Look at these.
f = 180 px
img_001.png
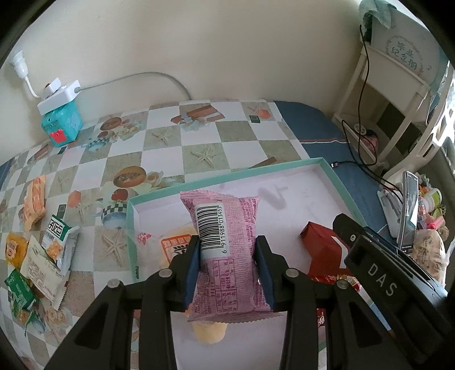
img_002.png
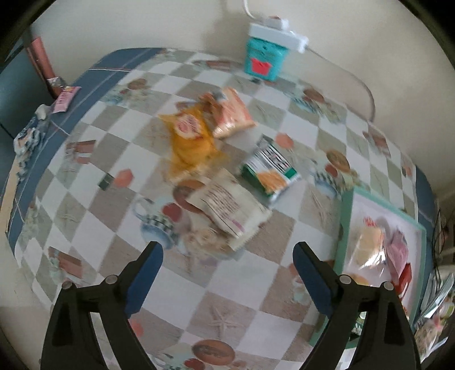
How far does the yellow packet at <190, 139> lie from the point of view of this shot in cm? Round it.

~19 centimeters

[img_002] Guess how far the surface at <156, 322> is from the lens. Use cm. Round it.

~15 centimeters

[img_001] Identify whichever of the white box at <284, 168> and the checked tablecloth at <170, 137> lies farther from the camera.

the checked tablecloth

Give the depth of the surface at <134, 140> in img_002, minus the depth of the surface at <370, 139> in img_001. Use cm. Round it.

-18 centimeters

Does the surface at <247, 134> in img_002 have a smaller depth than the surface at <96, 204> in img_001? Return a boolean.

false

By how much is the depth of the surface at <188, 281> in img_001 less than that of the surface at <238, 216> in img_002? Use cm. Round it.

11 centimeters

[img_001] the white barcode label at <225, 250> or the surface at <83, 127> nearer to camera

the white barcode label at <225, 250>

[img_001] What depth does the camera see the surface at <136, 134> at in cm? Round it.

~27 centimeters

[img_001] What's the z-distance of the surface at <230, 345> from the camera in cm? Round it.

~13 centimeters

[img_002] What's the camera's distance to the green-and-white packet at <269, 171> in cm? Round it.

~20 centimeters

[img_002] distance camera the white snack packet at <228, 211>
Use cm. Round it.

~19 centimeters

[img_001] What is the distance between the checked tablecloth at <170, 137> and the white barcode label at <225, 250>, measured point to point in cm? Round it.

~24 centimeters

